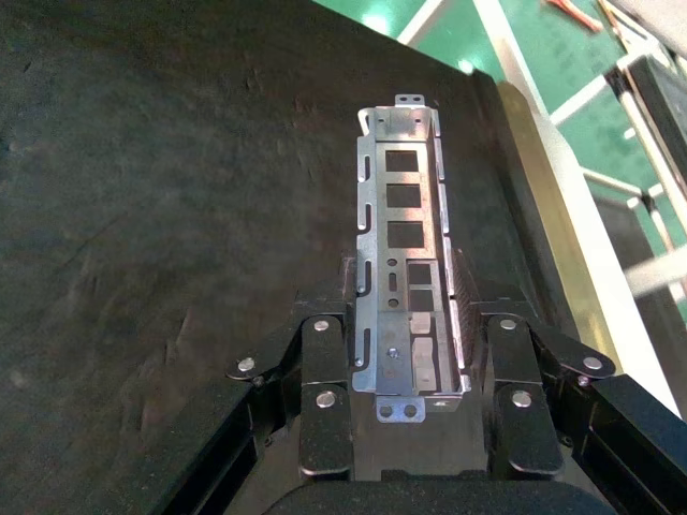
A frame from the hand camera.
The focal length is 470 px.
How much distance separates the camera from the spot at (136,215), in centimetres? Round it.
I'd say 20 centimeters.
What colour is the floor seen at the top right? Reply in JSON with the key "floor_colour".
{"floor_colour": "green"}
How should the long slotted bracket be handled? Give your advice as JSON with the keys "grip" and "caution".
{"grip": "hold it by its two long sides with gentle, even pressure", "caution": "avoid bending the thin walls and tabs, and watch for sharp edges"}
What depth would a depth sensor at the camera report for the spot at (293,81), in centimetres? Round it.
28 centimeters from the camera.
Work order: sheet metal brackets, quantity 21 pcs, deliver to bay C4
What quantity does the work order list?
21 pcs
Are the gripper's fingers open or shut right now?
The gripper is open, with its two fingers apart on either side of the metal part.
